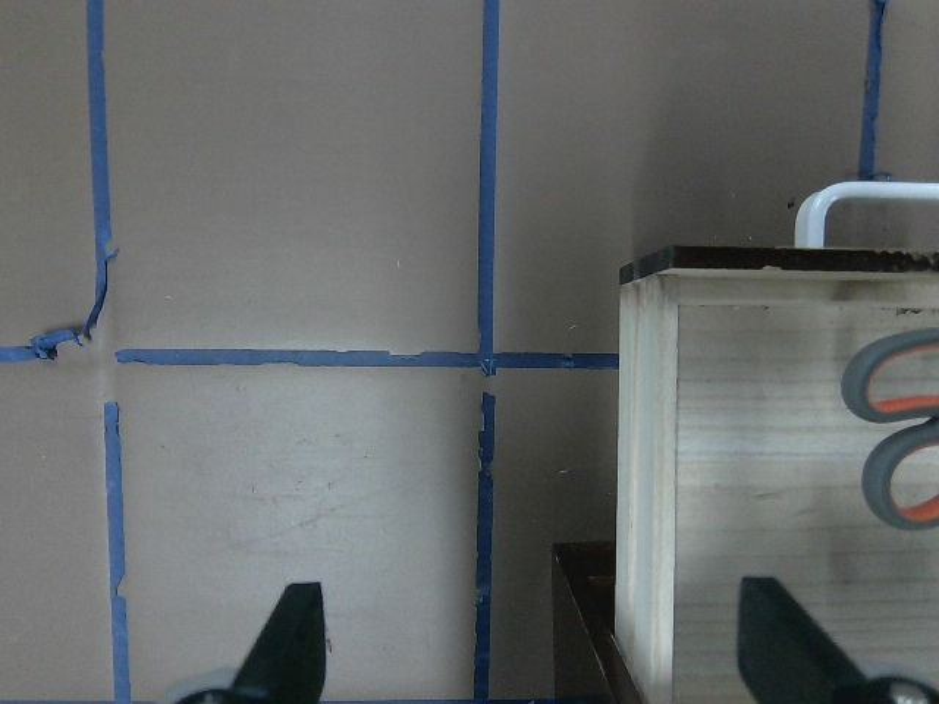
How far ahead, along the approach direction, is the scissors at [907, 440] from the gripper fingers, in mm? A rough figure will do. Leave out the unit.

173

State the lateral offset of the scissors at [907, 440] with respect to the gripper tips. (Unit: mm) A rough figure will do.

right: 198

